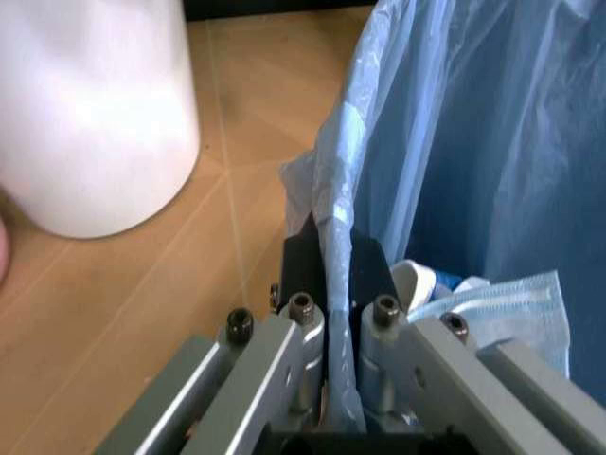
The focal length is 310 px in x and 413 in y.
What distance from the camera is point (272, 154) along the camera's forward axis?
25.92 inches

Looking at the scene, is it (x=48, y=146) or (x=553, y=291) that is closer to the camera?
(x=553, y=291)

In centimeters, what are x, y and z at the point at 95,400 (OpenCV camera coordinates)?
(-28.2, 17.9, 42.2)

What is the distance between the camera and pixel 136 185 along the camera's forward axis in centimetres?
49.2

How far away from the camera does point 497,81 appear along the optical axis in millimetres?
181

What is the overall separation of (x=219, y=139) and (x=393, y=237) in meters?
0.540

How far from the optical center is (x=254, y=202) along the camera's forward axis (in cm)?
59.7

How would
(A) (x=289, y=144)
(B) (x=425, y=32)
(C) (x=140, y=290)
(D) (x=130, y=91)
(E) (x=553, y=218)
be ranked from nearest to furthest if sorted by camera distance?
(B) (x=425, y=32) < (E) (x=553, y=218) < (D) (x=130, y=91) < (C) (x=140, y=290) < (A) (x=289, y=144)

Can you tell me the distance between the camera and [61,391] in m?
0.423

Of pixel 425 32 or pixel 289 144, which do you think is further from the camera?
pixel 289 144

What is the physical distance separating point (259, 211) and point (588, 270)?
0.475m

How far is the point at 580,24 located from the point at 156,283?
53.6 centimetres

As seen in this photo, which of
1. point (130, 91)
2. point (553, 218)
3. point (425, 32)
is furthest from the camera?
point (130, 91)

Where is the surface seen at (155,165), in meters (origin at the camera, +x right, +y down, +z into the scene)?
(-0.232, -0.074, 0.495)

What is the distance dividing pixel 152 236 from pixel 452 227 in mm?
487

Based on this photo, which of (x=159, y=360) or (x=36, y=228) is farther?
(x=36, y=228)

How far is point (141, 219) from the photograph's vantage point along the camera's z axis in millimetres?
538

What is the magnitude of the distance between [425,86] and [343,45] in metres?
0.779

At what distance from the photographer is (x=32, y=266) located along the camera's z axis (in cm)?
49.9

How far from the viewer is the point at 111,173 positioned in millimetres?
460

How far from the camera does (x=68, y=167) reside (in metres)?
0.437

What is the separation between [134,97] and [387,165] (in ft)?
1.206

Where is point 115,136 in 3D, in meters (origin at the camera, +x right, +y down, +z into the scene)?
(-0.257, -0.095, 0.426)
